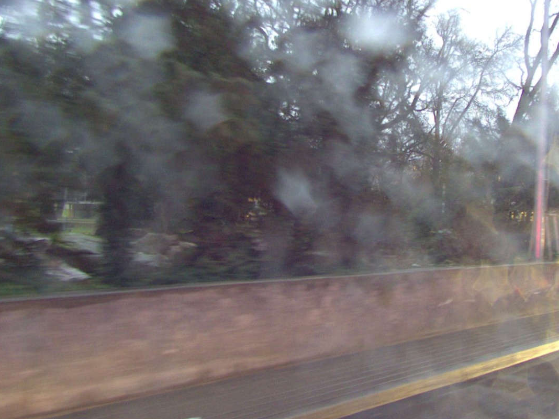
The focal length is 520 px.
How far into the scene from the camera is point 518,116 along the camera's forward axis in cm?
1687

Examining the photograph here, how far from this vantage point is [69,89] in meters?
7.22

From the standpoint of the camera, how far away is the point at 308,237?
6821mm

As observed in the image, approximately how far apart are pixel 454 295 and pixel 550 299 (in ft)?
8.50

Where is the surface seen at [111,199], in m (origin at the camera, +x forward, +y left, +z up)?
(8.03, 2.50, 0.15)

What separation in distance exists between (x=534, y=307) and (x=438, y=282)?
8.32ft

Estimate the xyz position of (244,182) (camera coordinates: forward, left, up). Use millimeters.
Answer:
(6499, 428, 312)

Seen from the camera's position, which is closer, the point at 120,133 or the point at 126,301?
the point at 120,133

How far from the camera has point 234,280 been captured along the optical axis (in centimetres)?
615

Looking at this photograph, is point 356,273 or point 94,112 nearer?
point 94,112

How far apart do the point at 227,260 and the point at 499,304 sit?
395 cm

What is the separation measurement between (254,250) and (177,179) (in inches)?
57.9

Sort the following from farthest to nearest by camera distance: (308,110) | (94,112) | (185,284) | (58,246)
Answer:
(58,246) > (308,110) > (185,284) > (94,112)

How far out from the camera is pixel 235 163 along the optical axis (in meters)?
6.47

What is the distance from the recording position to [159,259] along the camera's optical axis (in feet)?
19.7

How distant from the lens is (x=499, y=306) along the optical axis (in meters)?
7.19

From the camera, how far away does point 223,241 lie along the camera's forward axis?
6299mm

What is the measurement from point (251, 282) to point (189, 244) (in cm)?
114

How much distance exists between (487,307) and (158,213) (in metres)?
4.57

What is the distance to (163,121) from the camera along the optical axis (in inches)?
252

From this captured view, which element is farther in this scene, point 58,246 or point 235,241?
point 58,246

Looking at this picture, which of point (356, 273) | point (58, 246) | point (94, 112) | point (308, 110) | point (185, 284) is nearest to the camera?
point (94, 112)

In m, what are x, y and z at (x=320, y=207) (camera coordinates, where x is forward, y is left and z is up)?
(6.87, -0.54, 0.02)
